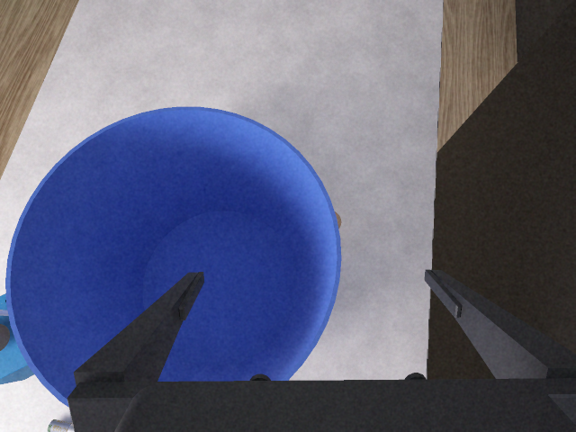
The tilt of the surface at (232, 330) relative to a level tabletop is 0 deg.
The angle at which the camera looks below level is 72 deg.
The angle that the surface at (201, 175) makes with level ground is 84 deg.
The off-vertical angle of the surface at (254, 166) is 4 deg.
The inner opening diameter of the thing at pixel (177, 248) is 0.24 meters.
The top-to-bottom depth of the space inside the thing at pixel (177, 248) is 0.22 meters.
